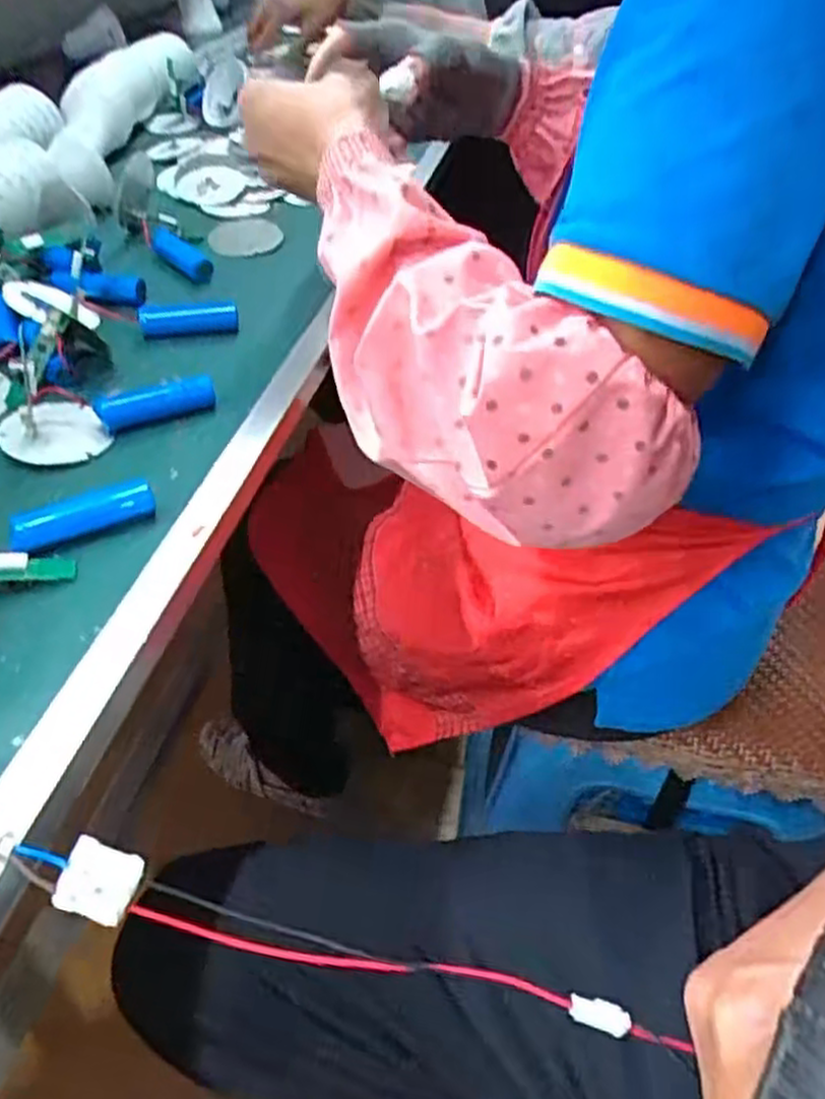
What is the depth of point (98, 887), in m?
0.27
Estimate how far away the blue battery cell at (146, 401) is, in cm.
46.6
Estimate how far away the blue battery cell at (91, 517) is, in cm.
38.7
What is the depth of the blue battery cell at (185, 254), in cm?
61.9
